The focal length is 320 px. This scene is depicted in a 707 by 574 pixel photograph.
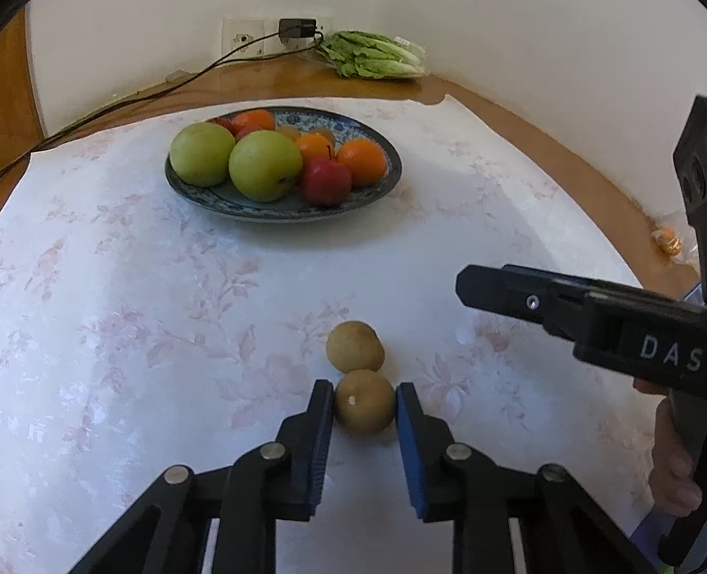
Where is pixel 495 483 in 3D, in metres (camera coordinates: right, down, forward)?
(0.034, 0.047, 0.061)

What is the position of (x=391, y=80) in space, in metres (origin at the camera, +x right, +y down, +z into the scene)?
(0.066, -0.378, 0.491)

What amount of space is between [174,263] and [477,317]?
174 millimetres

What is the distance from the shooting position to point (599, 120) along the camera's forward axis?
433mm

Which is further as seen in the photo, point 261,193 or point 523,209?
point 523,209

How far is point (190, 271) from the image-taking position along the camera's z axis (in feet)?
0.521

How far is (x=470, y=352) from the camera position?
158mm

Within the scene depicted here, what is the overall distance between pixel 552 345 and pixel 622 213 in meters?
0.415

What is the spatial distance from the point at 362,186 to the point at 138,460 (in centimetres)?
20.4

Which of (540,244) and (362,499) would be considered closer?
(362,499)

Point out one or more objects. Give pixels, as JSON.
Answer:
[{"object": "blue patterned plate", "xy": [281, 209]}, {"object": "plugged charger", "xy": [297, 28]}]

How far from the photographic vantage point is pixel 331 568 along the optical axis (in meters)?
0.085

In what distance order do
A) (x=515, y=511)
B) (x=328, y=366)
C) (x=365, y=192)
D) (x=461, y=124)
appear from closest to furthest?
(x=515, y=511) < (x=328, y=366) < (x=365, y=192) < (x=461, y=124)

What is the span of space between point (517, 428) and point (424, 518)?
9.7 centimetres

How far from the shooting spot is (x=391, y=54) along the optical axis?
461mm

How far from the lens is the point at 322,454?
0.089 m

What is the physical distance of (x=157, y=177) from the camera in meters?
0.206

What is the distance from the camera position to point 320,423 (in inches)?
3.72
